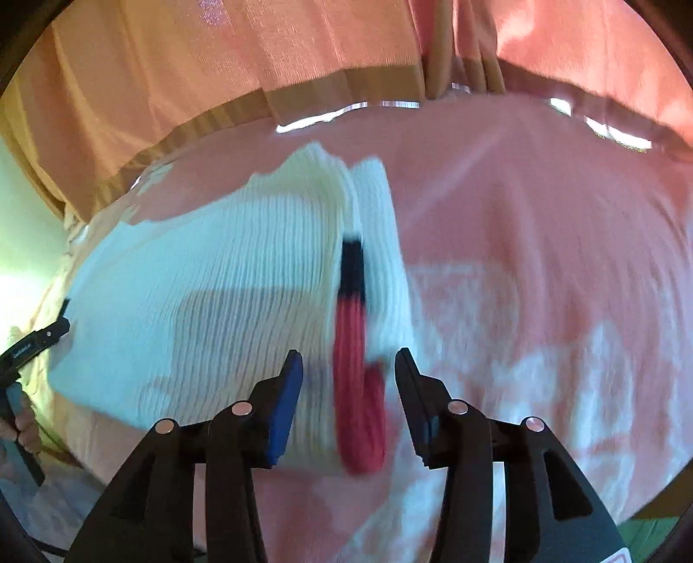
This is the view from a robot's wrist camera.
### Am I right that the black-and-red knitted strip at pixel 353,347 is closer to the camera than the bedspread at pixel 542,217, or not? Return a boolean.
True

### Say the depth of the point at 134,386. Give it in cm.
About 16.3 centimetres from the camera.

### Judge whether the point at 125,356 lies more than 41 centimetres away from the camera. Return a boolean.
False

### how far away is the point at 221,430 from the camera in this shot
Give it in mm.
Around 65 millimetres.

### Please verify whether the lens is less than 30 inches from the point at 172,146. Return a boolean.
True

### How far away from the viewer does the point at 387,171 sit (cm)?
Looks like 26.6 centimetres.

